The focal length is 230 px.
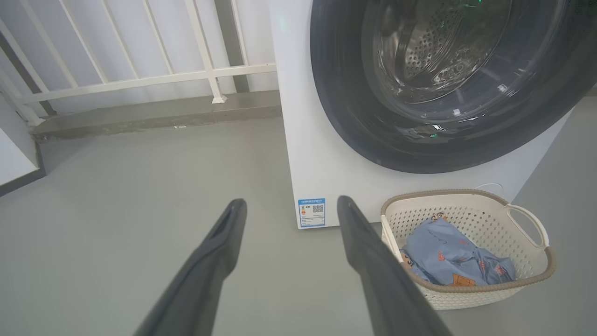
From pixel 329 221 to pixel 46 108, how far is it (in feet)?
5.471

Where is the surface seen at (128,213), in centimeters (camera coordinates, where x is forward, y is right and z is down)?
(71.9, -52.5, 15.6)

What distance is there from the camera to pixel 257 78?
1.253 meters

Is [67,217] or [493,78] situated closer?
[493,78]

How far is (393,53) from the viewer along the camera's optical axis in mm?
404

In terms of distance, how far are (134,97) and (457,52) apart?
1.496 m

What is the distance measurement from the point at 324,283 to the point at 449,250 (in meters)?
0.264

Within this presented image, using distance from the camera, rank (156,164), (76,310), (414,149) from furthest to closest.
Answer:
(156,164), (76,310), (414,149)

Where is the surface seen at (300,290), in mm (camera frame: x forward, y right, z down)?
(499, 8, 275)

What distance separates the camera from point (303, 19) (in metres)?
0.333

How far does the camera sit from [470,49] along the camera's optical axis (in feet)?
1.341

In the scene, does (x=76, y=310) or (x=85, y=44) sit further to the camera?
(x=85, y=44)

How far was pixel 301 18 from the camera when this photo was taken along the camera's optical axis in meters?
0.335

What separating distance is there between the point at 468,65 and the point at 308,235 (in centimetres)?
50.9

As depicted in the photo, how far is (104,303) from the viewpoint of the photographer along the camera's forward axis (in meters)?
0.501

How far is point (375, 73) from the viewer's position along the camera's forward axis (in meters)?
0.385

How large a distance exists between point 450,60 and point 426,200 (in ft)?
0.984

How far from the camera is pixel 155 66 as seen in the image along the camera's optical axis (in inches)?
44.04

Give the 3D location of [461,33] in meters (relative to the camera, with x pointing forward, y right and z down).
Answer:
(0.394, 0.288, -0.228)

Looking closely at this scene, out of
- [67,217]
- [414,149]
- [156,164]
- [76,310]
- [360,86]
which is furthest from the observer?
[156,164]

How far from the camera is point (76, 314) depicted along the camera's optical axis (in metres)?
0.485

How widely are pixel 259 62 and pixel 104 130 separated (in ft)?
2.833

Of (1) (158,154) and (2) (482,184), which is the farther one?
(1) (158,154)
